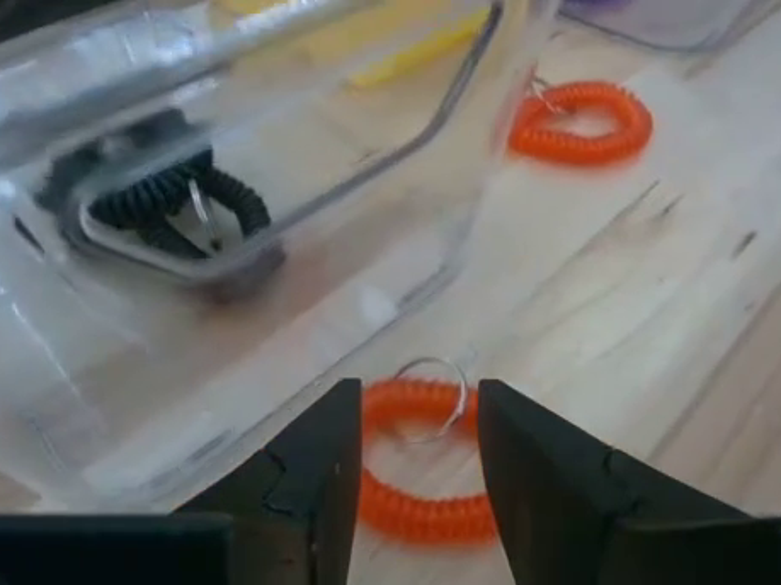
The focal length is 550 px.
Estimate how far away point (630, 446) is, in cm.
14.5
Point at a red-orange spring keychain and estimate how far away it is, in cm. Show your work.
Location: (545, 143)
Opposite edges: (515, 120), (653, 127)
Size in the image = sqrt((653 - 515)^2 + (127 - 120)^2) = 138 px
Real size: about 5.5 cm
Distance = focal length * real size / size in the image = 550 * 5.5 / 138 = 21.9 cm
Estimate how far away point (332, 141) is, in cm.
21.9
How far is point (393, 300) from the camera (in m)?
0.173
